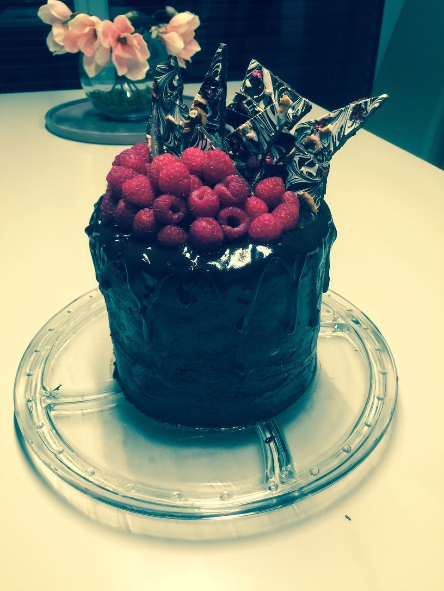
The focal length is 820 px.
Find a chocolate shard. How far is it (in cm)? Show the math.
Location: (168, 105)
Edges: (168, 57), (168, 151)
Size in the image = 151 - 57 = 94 px
Physical size: about 6.8 cm
Distance = focal length * physical size / size in the image = 820 * 6.8 / 94 = 59.3 cm
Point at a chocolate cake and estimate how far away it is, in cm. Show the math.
Location: (222, 255)
Edges: (193, 426), (252, 63)
Size in the image = sqrt((252 - 193)^2 + (426 - 63)^2) = 368 px
Physical size: about 25.9 cm
Distance = focal length * physical size / size in the image = 820 * 25.9 / 368 = 57.7 cm
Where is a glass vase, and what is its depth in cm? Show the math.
Location: (123, 88)
Edges: (93, 105), (166, 57)
Size in the image = sqrt((166 - 93)^2 + (105 - 57)^2) = 87 px
Physical size: about 11.7 cm
Distance = focal length * physical size / size in the image = 820 * 11.7 / 87 = 110.3 cm
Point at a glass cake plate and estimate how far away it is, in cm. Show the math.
Location: (189, 458)
Edges: (21, 434), (388, 425)
Size in the image = sqrt((388 - 21)^2 + (434 - 425)^2) = 367 px
Physical size: about 25.9 cm
Distance = focal length * physical size / size in the image = 820 * 25.9 / 367 = 57.9 cm
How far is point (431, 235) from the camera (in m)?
0.83
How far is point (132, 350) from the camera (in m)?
0.60
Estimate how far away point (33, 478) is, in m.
0.55
